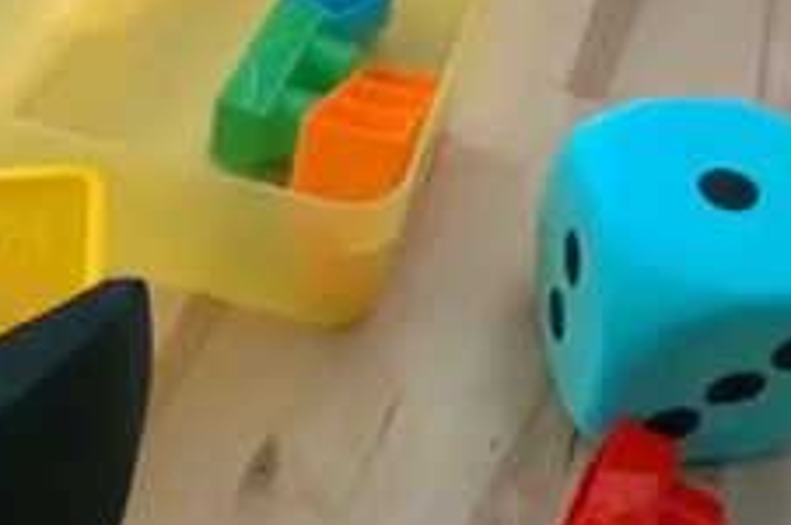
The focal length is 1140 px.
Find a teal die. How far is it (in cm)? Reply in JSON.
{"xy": [705, 218], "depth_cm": 30.4}
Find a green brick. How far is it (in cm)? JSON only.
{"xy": [292, 64], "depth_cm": 40.9}
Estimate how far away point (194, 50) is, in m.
0.462
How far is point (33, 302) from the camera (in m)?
0.342
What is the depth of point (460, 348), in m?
0.367
